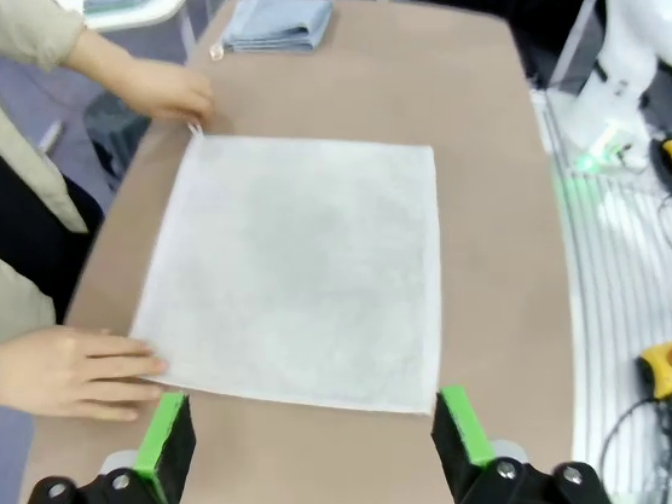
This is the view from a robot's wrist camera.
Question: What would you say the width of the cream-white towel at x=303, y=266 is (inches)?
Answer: approx. 13.5 inches

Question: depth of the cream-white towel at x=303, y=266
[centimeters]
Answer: approx. 49.8 centimeters

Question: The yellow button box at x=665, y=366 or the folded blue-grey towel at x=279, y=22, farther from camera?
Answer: the folded blue-grey towel

